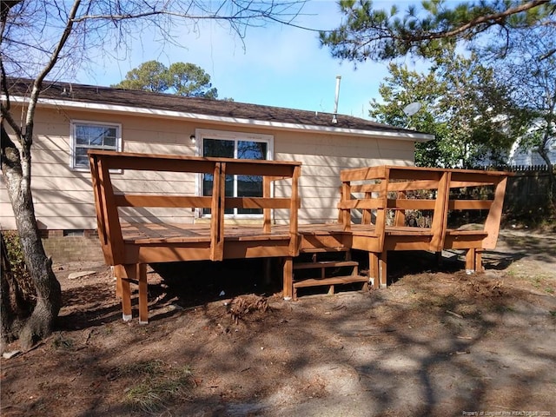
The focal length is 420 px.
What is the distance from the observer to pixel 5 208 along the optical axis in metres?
7.12

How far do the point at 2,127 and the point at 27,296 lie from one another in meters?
1.56

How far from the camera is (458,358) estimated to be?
11.7 ft

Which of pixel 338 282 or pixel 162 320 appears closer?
pixel 162 320

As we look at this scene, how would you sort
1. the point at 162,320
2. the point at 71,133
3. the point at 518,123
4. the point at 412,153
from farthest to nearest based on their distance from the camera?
the point at 518,123, the point at 412,153, the point at 71,133, the point at 162,320

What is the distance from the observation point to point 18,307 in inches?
147

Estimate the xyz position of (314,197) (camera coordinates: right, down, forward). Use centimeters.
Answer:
(80, -24, 907)

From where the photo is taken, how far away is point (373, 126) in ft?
32.2

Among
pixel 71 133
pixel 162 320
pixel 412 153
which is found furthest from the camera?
pixel 412 153

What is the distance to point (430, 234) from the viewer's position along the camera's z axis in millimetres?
5809

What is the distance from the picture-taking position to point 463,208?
5.97 meters

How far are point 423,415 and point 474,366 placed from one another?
998 mm

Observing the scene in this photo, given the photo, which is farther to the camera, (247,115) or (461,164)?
(461,164)

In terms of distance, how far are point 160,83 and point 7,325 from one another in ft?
121

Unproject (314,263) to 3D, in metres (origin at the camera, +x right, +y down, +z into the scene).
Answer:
(0.48, 0.73, 5.55)

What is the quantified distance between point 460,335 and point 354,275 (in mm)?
1745

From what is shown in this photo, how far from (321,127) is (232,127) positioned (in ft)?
6.04

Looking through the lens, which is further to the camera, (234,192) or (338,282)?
(234,192)

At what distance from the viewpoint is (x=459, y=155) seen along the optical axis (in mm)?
15992

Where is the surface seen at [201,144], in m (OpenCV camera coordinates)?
(-1.50, -1.25, 8.13)

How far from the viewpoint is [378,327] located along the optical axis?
4.34 metres

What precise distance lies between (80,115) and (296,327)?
18.2 feet

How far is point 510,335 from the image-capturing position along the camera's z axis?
13.5ft
